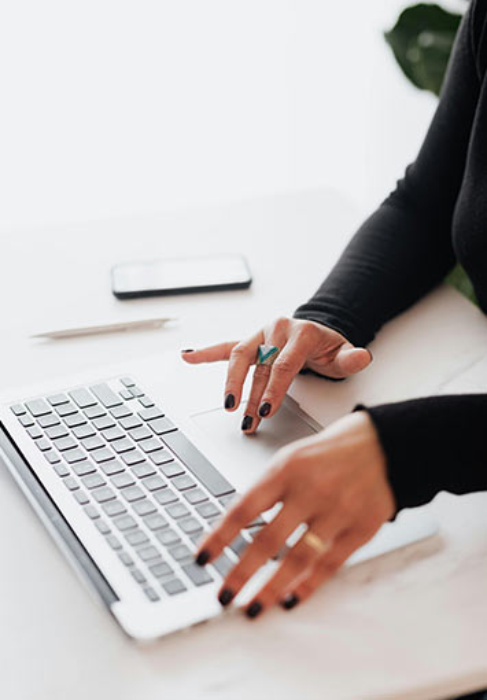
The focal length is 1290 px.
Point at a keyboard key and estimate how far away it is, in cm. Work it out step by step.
Pixel: (198, 464)
Edge pixels: (168, 433), (227, 493)
Span in pixels = √((227 - 168)² + (493 - 433)²) = 84 px
Physical span ≈ 6.9 cm
Depth = focal length × physical span / span in pixels = 1290 × 6.9 / 84 = 106.0 cm
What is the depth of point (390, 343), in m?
1.263
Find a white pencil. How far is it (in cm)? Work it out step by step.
Pixel: (104, 328)
Edge pixels: (30, 336), (176, 319)
Span in pixels = √((176 - 30)² + (336 - 319)²) = 147 px
Physical span ≈ 14.4 cm
Depth = focal length × physical span / span in pixels = 1290 × 14.4 / 147 = 126.4 cm
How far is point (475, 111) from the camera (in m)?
1.333
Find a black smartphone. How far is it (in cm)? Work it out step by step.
Pixel: (180, 276)
Edge pixels: (111, 282), (248, 271)
Span in pixels = √((248 - 111)² + (282 - 271)²) = 137 px
Physical span ≈ 14.4 cm
Depth = focal length × physical span / span in pixels = 1290 × 14.4 / 137 = 135.6 cm
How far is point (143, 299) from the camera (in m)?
1.321
